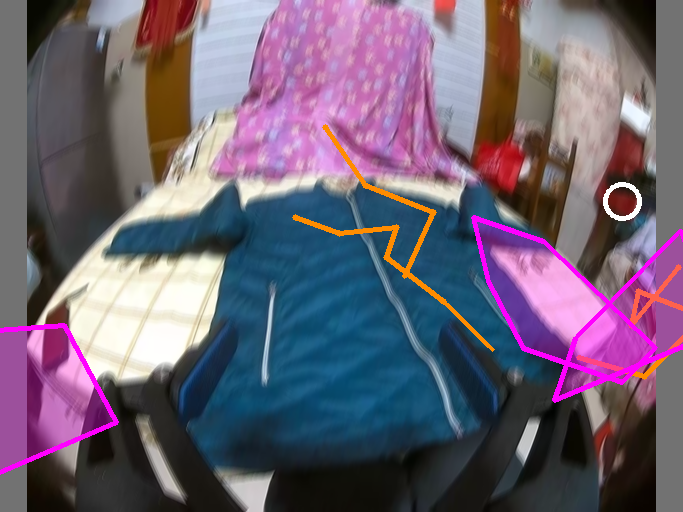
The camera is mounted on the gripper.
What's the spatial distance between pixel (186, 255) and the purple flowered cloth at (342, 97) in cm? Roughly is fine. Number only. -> 102
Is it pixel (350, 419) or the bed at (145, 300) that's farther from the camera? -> bed at (145, 300)
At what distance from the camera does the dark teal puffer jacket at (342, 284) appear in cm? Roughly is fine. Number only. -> 36
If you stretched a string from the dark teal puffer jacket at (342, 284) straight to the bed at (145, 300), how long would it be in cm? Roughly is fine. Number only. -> 35
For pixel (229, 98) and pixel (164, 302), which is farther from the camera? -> pixel (229, 98)
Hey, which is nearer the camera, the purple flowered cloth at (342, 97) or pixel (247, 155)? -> pixel (247, 155)
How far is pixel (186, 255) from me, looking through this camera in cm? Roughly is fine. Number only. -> 43
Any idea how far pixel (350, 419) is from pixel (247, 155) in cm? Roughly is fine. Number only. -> 92
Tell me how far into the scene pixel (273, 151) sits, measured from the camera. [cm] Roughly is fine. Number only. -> 86
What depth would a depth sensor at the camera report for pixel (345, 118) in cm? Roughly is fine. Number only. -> 103
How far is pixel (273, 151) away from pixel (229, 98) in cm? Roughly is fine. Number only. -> 60
